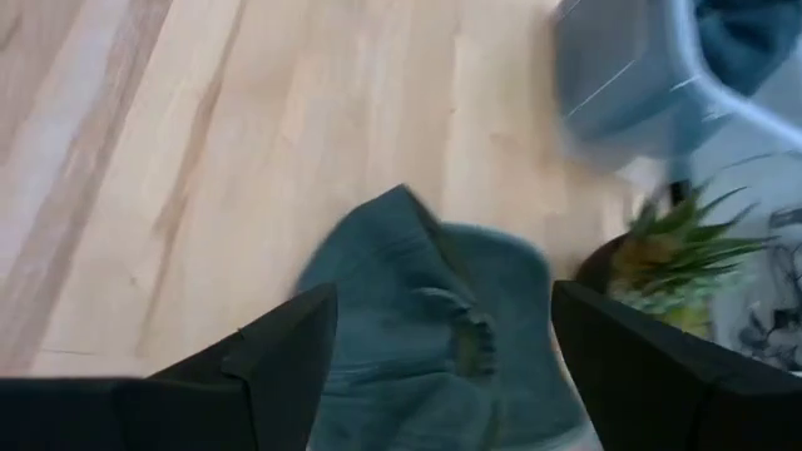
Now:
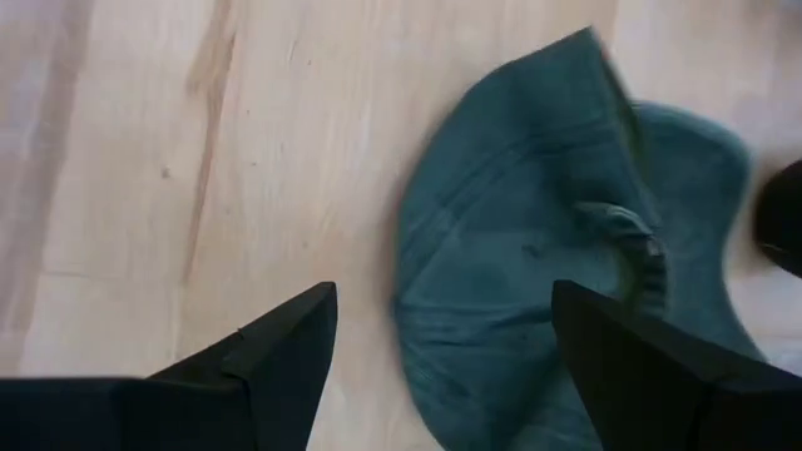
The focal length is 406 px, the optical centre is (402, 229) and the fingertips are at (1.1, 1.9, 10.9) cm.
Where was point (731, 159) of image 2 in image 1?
[530, 254]
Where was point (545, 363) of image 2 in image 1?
[407, 410]
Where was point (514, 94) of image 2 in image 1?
[365, 222]
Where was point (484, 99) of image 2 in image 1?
[348, 226]
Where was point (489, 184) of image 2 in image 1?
[358, 279]
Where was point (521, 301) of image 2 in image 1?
[380, 359]
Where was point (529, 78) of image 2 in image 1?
[372, 212]
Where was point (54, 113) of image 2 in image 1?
[67, 246]
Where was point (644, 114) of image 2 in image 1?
[451, 230]
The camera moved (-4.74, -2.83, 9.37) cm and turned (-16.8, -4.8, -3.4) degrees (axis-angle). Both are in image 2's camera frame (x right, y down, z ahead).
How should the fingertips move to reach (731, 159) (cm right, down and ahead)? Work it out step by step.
Match in image 1: (530, 254)
Lens distortion: small
Corrected for the turn = (530, 254) rotated by (16.8, 4.8, 3.4) degrees = (574, 141)
Disparity in x = 574 − 731 = -157 px
Pixels from centre = 574 − 402 = 172 px
Depth = (focal length × move right − pixels from centre × move ahead) / disparity = (406 × (-4.74) − 172 × 9.37) / (-157) = (-1924.44 − 1611.64) / (-157) = -3536.08 / (-157) = 22.5 cm
Right of the camera ≈ 18.5 cm
Down from the camera ≈ -3.9 cm
From the fingertips = (right, down, depth) − fingertips = (18.5, -3.9, 22.5) − (1.1, 1.9, 10.9) = (17.4, -5.8, 11.6) cm
Is that point where the fingertips would close? no
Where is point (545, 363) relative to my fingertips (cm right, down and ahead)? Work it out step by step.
Match in image 1: (407, 410)
Lens distortion: small
Corrected for the turn = (407, 410) rotated by (16.8, 4.8, 3.4) degrees = (433, 282)
Disparity in x = 433 − 545 = -112 px
Pixels from centre = 433 − 402 = 31 px
Depth = (focal length × move right − pixels from centre × move ahead) / disparity = (406 × (-4.74) − 31 × 9.37) / (-112) = (-1924.44 − 290.47) / (-112) = -2214.91 / (-112) = 19.8 cm
Right of the camera = (x − centre x) × depth / focal length = (545 − 402) × 19.8 / 406 = 7.0 cm
Down from the camera = (y − centre y) × depth / focal length = (363 − 229) × 19.8 / 406 = 6.5 cm
From the fingertips = (right, down, depth) − fingertips = (7.0, 6.5, 19.8) − (1.1, 1.9, 10.9) = (5.9, 4.6, 8.9) cm
Is that point where the fingertips would close? no
